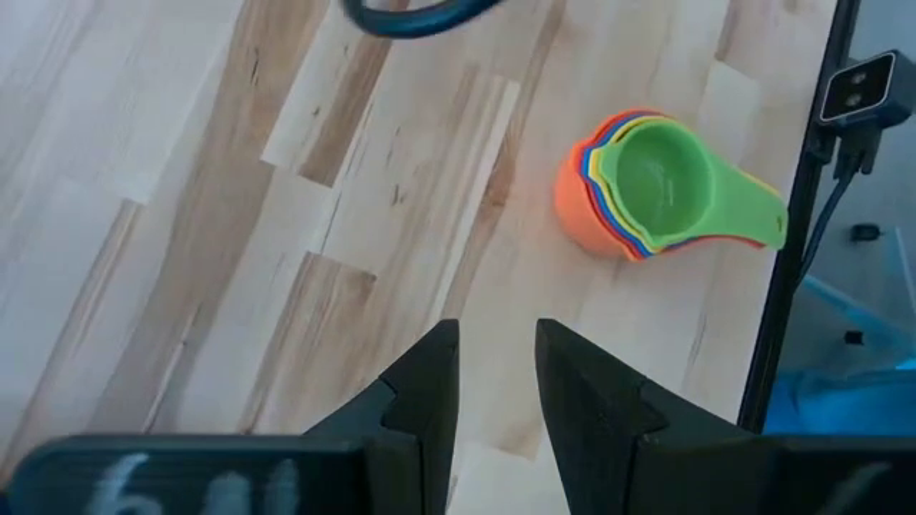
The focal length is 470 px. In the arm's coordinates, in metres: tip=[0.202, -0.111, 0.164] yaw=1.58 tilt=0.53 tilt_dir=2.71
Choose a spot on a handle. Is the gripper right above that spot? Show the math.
Handle: pixel (377, 26)
Where the gripper would land: (409, 329)
Gap right in the picture ≈ -0.024 m
Gap up in the picture ≈ 0.189 m
Picture right, in the arm's axes = (cos(yaw), sin(yaw)) = (cos(1.58), sin(1.58)) = (-0.009, 1.000)
Picture up, in the arm's axes = (-sin(yaw), cos(yaw)) = (-1.000, -0.009)
Move = gap right × picture right + gap up × picture up = -0.024 × (-0.009, 1.000) + 0.189 × (-1.000, -0.009) = (-0.189, -0.026) m
Target = tip + move = (0.202, -0.111) + (-0.189, -0.026) = (0.013, -0.137) m
Length of the move = √((-0.189)² + (-0.026)²) = 0.191 m
Lined up (within 0.02 m)? 0.191 ≥ 0.02, so no
